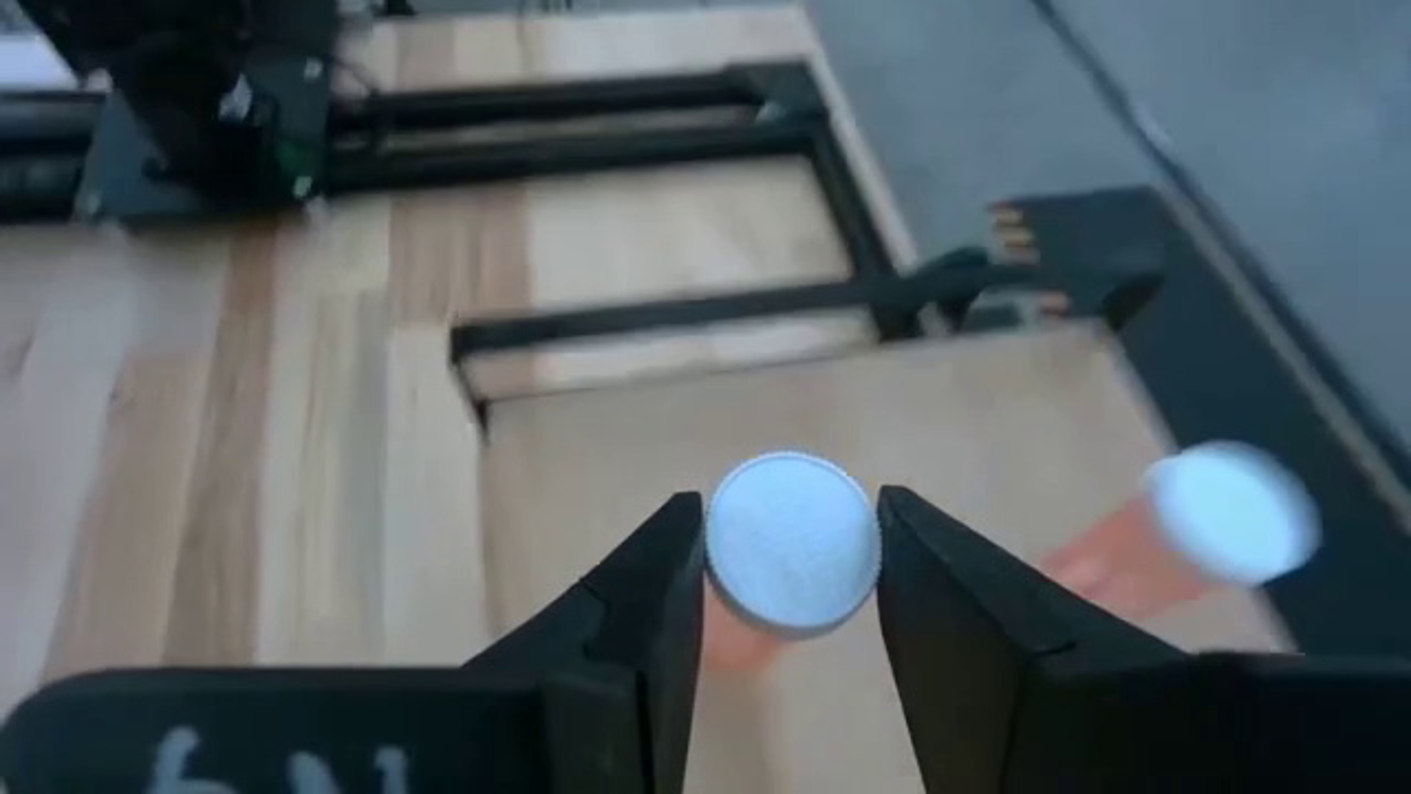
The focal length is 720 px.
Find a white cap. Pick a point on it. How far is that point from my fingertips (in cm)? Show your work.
Where the fingertips would meet: at (782, 521), depth ≈ 10.9 cm
White cap: at (790, 519), depth ≈ 10.5 cm
Ahead = object depth - fingertip depth = 10.5 - 10.9 = -0.4 cm
Right of the fingertips ≈ 0.1 cm
Down from the fingertips ≈ -0.1 cm
Distance = sqrt(ahead^2 + right^2 + down^2) = sqrt((-0.4)^2 + 0.1^2 + (-0.1)^2) = 0.4 cm
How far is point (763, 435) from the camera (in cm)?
20.3
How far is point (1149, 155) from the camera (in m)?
1.968
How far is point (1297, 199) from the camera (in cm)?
192.6
